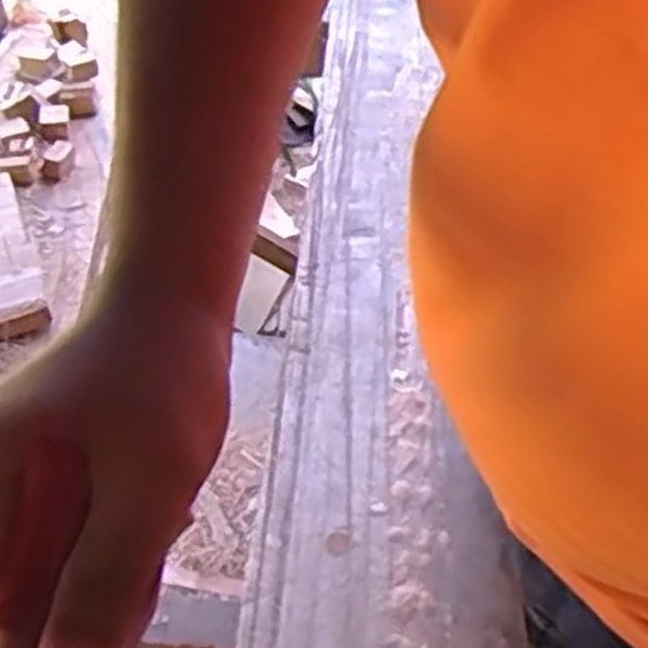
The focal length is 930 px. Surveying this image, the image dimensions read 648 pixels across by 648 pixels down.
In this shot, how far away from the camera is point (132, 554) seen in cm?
25.5

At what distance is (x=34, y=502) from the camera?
25.8cm

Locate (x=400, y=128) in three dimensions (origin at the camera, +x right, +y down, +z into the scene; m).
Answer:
(0.070, -0.180, 0.860)

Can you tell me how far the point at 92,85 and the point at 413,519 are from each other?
58.2cm

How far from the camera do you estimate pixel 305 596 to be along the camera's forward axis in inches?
20.24

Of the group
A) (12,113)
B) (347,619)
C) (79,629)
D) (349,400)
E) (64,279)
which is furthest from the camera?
(12,113)

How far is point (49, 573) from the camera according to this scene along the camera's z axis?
0.836 feet

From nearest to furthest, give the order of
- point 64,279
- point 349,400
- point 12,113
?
point 349,400 → point 64,279 → point 12,113

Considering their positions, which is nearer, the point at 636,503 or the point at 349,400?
the point at 636,503

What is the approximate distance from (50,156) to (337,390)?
380 millimetres

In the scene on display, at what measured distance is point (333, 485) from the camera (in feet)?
1.857

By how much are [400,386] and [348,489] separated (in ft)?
0.296

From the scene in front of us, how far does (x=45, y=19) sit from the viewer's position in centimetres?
109.0

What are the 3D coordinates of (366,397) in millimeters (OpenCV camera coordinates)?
(28, 49, 619)

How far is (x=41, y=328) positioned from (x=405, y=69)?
0.478 meters

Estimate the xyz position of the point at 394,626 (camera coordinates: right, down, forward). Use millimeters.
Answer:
(37, 163, 500)

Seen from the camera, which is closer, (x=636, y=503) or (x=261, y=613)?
(x=636, y=503)

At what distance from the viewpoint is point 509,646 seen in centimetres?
49.1

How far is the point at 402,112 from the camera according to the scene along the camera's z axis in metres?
0.880

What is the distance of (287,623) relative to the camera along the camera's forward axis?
50.3 centimetres

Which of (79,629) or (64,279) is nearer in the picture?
(79,629)

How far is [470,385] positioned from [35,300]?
0.436 m

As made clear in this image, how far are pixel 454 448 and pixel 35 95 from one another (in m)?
0.561
